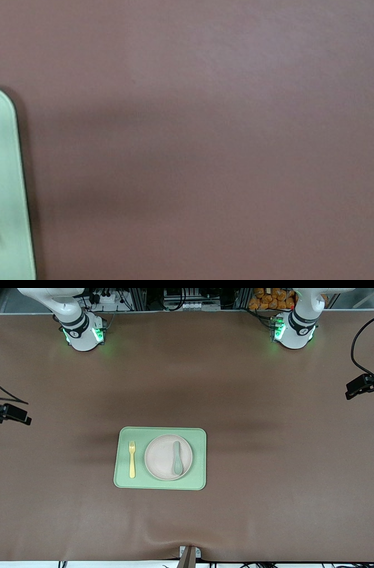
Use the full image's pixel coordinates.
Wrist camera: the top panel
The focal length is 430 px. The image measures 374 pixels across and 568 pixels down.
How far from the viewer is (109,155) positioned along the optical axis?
1.587 ft

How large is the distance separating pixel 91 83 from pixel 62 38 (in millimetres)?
59

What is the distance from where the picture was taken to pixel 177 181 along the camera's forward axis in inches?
19.21

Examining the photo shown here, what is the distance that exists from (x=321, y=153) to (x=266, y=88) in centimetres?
9.2

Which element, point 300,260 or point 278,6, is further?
point 300,260

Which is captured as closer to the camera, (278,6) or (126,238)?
(278,6)

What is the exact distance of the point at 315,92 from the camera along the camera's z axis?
0.475 metres

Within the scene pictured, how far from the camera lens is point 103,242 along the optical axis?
498mm

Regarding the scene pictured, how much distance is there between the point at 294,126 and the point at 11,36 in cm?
32.6

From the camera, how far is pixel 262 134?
0.481 m

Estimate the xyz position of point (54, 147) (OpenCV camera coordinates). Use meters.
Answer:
(-0.154, 0.008, 0.482)

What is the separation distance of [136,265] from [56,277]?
0.101 m

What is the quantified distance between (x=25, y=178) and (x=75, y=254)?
109mm

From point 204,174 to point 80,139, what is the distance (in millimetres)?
145

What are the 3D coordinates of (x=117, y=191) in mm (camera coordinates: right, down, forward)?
(-81, 60, 489)

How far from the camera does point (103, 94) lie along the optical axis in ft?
1.556

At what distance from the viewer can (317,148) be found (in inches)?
19.04

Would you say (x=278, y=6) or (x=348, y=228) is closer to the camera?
(x=278, y=6)

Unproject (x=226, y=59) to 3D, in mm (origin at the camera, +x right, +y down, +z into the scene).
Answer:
(40, -85, 470)

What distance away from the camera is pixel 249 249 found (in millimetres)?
499

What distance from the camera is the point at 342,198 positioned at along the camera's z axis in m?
0.491
